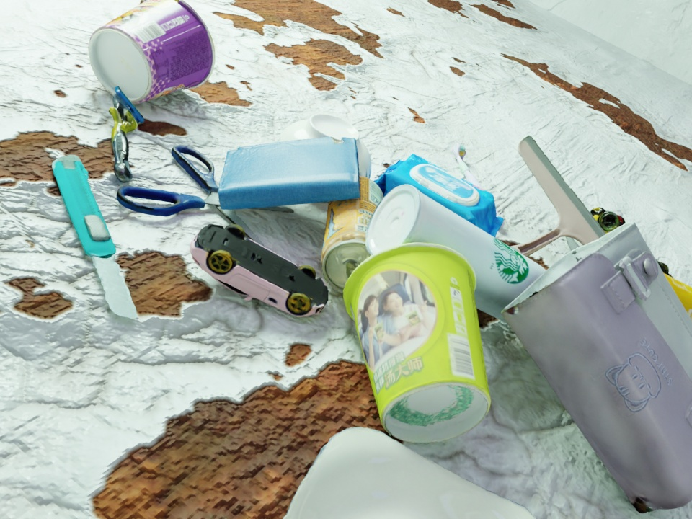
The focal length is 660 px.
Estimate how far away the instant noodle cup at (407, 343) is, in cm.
50.7
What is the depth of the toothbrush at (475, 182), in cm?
89.6
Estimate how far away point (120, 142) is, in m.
0.643
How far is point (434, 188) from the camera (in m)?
0.749
